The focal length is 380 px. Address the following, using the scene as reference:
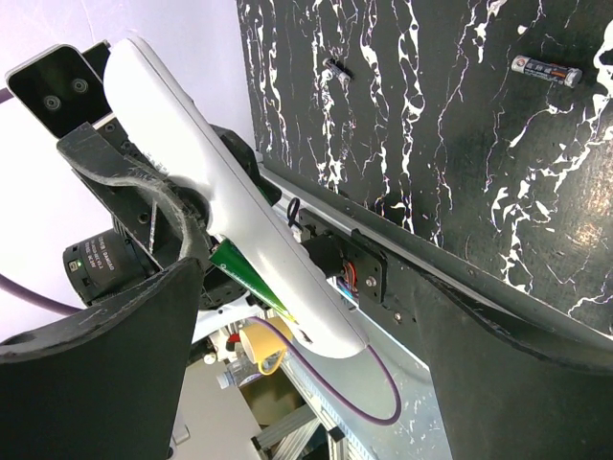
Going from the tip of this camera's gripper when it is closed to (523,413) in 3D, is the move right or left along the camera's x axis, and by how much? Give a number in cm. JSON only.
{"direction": "right", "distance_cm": 4.4}

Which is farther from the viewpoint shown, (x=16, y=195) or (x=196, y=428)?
(x=196, y=428)

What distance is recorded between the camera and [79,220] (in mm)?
637

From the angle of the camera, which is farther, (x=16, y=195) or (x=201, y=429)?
(x=201, y=429)

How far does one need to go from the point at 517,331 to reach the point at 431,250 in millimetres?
320

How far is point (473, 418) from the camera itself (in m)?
0.096

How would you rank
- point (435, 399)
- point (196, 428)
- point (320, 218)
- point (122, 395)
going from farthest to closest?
point (196, 428)
point (320, 218)
point (435, 399)
point (122, 395)

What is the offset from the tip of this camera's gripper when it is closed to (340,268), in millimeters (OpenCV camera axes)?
(44, 29, 377)

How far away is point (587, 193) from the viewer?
0.812 ft

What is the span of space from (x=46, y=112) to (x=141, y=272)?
0.115m

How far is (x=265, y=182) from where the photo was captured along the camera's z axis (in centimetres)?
17.3

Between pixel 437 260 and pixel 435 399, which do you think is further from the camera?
pixel 435 399

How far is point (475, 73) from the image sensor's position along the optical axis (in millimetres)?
288

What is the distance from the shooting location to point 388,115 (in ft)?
1.256

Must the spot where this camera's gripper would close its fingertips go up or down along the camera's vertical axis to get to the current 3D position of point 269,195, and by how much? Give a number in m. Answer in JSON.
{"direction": "up", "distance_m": 0.038}

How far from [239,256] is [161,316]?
1.56 inches

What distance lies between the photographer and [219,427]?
230.0 centimetres

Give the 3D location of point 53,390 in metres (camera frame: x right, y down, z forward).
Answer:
(-0.045, 0.027, 0.064)

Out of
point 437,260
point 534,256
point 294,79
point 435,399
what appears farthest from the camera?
point 294,79

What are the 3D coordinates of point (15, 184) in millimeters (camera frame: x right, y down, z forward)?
(-452, -76, 569)

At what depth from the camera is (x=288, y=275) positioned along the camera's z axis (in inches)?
5.38

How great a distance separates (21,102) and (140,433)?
0.198m

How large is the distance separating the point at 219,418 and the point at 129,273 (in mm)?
2407

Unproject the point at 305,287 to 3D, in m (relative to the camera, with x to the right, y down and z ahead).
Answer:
(-0.002, 0.020, 0.139)

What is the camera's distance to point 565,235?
0.269 meters

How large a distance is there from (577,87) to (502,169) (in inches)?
2.96

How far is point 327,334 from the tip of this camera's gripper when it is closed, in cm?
2.2
